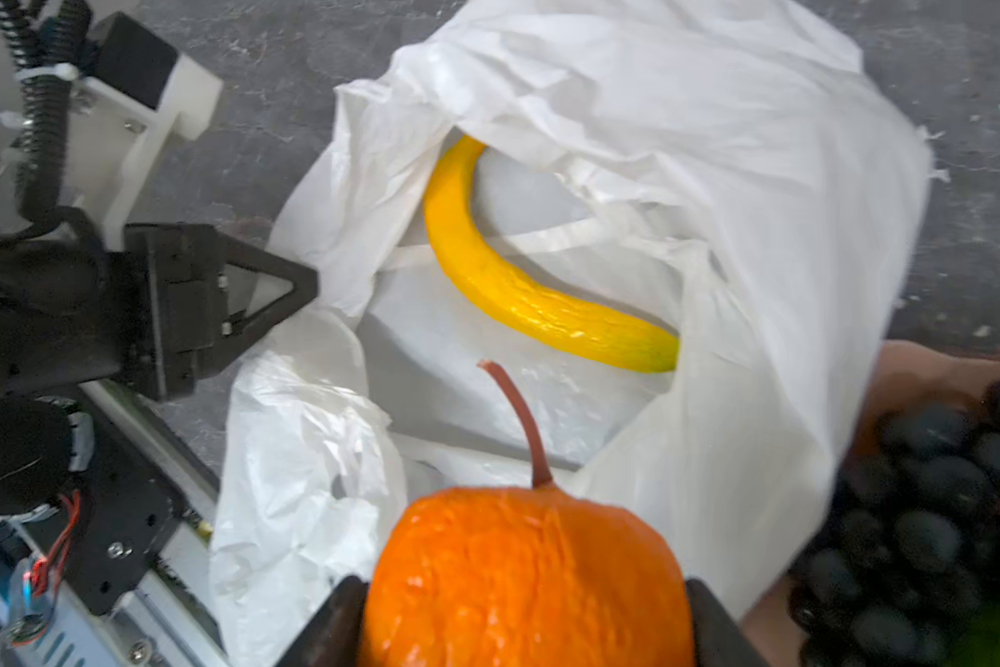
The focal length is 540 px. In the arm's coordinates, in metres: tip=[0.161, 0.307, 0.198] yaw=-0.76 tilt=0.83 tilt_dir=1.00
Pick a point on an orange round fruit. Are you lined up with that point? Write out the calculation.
Orange round fruit: pixel (524, 656)
Where the gripper would land, going straight down: (522, 600)
Offset right in the picture ≈ 0.006 m
Offset up in the picture ≈ -0.002 m
Picture right, in the arm's axes = (cos(yaw), sin(yaw)) = (cos(-0.76), sin(-0.76)) = (0.725, -0.689)
Picture up, in the arm's axes = (-sin(yaw), cos(yaw)) = (0.689, 0.725)
Move = offset right × picture right + offset up × picture up = 0.006 × (0.725, -0.689) + (-0.002) × (0.689, 0.725) = (0.003, -0.006) m
New position = tip + move = (0.161, 0.307) + (0.003, -0.006) = (0.164, 0.301) m
Length of the move = √(0.003² + (-0.006)²) = 0.007 m
Lined up (within 0.02 m)? 0.007 < 0.02, so yes
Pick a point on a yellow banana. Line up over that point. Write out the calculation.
Yellow banana: pixel (567, 322)
Where the gripper would land, going straight down: (522, 600)
Offset right in the picture ≈ -0.010 m, ignoring height (the point only appears right of the landing spot because of the viewpoint)
Offset up in the picture ≈ 0.096 m
Picture right, in the arm's axes = (cos(yaw), sin(yaw)) = (cos(-0.76), sin(-0.76)) = (0.725, -0.689)
Picture up, in the arm's axes = (-sin(yaw), cos(yaw)) = (0.689, 0.725)
Move = offset right × picture right + offset up × picture up = -0.010 × (0.725, -0.689) + 0.096 × (0.689, 0.725) = (0.059, 0.076) m
New position = tip + move = (0.161, 0.307) + (0.059, 0.076) = (0.220, 0.383) m
Length of the move = √(0.059² + 0.076²) = 0.096 m
Lined up to begin with (within 0.02 m)? 0.096 ≥ 0.02, so no
